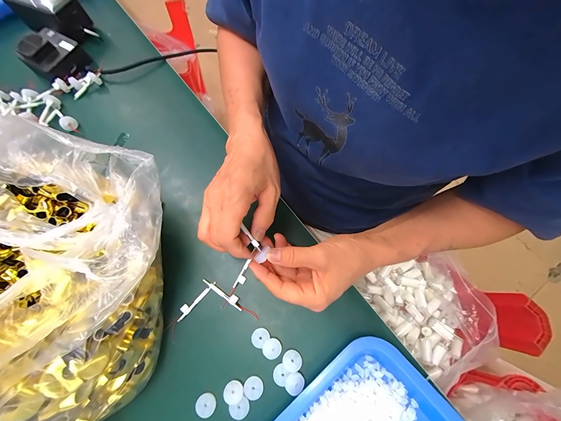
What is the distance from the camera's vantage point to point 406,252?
0.259 metres

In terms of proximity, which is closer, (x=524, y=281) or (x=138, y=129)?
(x=138, y=129)

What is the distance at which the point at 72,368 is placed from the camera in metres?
0.188

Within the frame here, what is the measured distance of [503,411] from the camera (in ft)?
1.911

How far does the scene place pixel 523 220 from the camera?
0.798ft

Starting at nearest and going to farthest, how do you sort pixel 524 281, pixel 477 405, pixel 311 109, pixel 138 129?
pixel 311 109
pixel 138 129
pixel 477 405
pixel 524 281

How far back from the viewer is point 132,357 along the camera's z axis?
0.756ft

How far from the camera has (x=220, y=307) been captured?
29.5cm

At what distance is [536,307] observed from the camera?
0.523 m

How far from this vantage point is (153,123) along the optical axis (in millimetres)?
389

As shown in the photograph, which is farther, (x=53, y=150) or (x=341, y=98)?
(x=53, y=150)

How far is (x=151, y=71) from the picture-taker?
16.39 inches

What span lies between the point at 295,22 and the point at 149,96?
12.17 inches

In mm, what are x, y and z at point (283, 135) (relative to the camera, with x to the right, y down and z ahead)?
(4, -101, 327)

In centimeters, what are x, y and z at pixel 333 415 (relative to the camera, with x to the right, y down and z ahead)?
(5.4, 20.8, 24.7)

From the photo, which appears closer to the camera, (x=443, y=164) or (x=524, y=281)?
(x=443, y=164)

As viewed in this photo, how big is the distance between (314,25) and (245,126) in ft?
0.379

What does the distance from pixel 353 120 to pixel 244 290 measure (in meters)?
0.227

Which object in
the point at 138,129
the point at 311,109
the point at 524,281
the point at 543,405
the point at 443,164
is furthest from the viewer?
the point at 524,281

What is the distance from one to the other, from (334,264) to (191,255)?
187mm

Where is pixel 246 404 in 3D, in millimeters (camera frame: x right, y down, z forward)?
(-36, 207, 260)

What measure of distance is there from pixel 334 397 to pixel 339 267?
142 mm

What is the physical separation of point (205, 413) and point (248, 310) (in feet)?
0.358
